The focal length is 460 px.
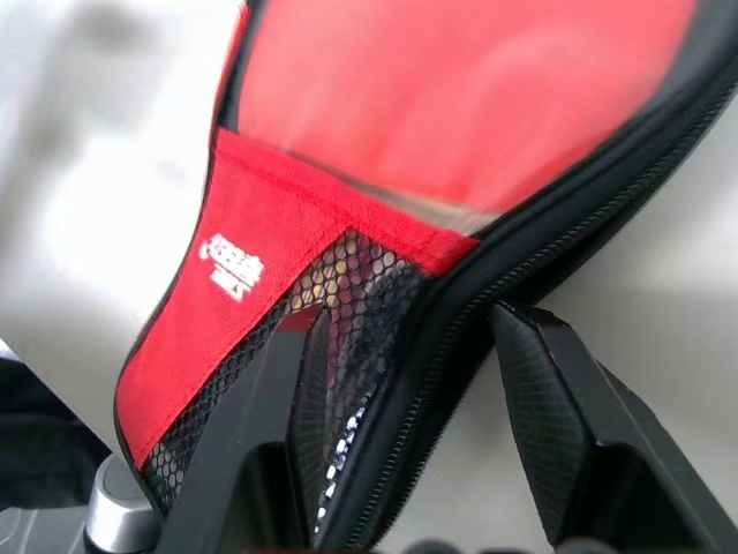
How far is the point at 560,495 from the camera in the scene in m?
0.068

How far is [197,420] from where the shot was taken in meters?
0.147

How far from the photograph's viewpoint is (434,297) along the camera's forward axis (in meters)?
0.092

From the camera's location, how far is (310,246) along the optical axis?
0.134 meters

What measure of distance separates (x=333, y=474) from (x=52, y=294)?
0.246m

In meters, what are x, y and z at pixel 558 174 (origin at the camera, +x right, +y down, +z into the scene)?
(0.042, -0.022, 0.097)

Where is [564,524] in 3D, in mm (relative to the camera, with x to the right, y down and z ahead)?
(30, 37, 67)

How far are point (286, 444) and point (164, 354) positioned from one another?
121mm

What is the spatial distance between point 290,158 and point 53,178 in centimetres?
24.3

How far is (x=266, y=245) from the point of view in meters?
0.135

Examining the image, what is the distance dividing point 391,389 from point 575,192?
58 millimetres

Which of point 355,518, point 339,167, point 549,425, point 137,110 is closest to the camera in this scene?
point 549,425

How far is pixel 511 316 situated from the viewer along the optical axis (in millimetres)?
87

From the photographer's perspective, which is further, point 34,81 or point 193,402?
point 34,81

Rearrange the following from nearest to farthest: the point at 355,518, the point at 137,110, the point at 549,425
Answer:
the point at 549,425 < the point at 355,518 < the point at 137,110

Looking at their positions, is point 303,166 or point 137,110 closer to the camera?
point 303,166

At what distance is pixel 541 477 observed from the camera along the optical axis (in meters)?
0.075

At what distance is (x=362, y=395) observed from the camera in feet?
0.350

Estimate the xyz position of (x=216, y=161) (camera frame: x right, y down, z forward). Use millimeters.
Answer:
(-49, -39, 152)

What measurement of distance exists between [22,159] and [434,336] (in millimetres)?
352

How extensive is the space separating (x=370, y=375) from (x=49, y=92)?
0.343 m

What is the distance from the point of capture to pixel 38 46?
13.26 inches

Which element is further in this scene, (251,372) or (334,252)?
(334,252)
